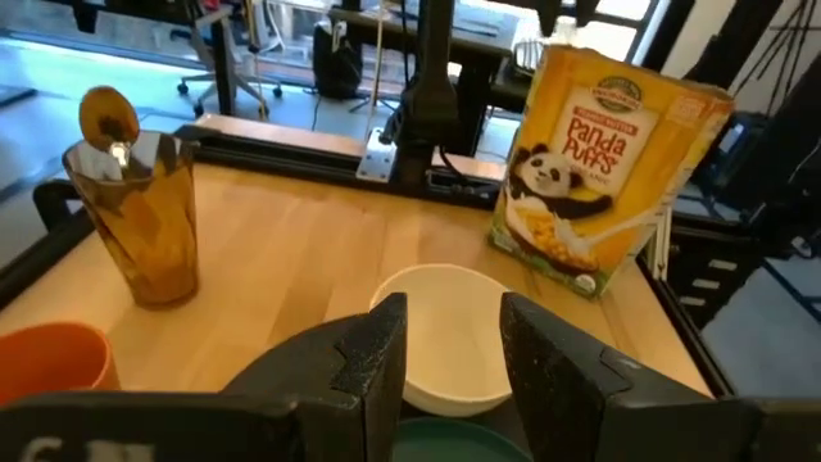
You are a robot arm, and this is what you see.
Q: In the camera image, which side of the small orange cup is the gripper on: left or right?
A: Right
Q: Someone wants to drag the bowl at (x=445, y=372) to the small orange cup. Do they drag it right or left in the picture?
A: Left
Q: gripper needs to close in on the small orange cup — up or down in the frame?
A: Down
